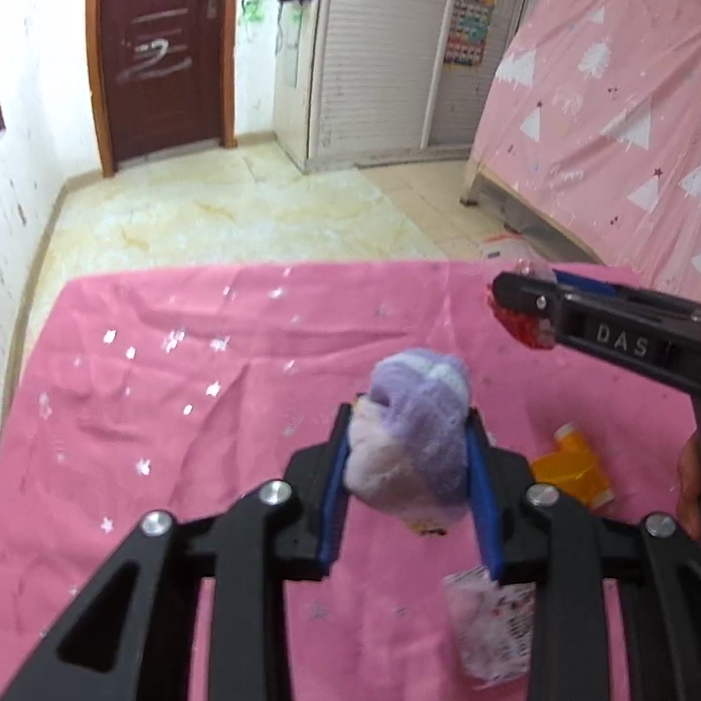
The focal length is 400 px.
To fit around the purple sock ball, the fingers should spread 0.030 m.
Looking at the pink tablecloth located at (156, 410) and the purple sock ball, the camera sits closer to the purple sock ball.
